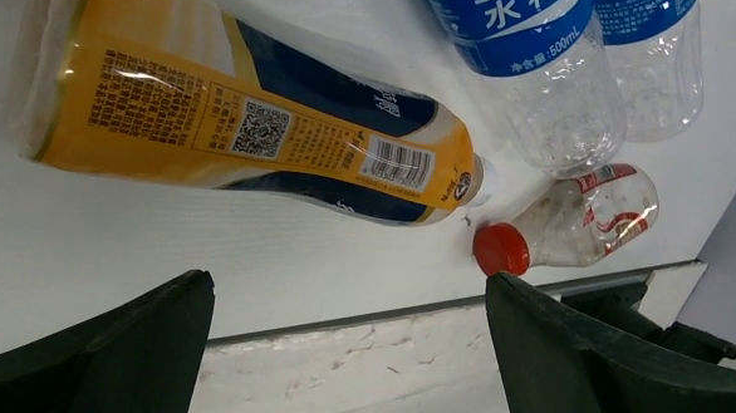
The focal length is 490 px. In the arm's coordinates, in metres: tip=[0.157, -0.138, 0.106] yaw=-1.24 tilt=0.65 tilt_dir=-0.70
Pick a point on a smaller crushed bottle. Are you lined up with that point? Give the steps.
Smaller crushed bottle: at (589, 215)
Where the gripper would land if lowered straight down: (277, 200)
Offset right in the picture ≈ 0.254 m
Offset up in the picture ≈ -0.108 m
Picture right, in the arm's axes = (cos(yaw), sin(yaw)) = (cos(-1.24), sin(-1.24)) = (0.325, -0.946)
Picture up, in the arm's axes = (-sin(yaw), cos(yaw)) = (0.946, 0.325)
Move = offset right * picture right + offset up * picture up = 0.254 * (0.325, -0.946) + (-0.108) * (0.946, 0.325) = (-0.020, -0.275) m
Goal = tip + move = (0.157, -0.138) + (-0.020, -0.275) = (0.137, -0.413) m
Length of the move = sqrt((-0.020)^2 + (-0.275)^2) = 0.276 m
Lined up (within 0.02 m)? 0.276 >= 0.02, so no
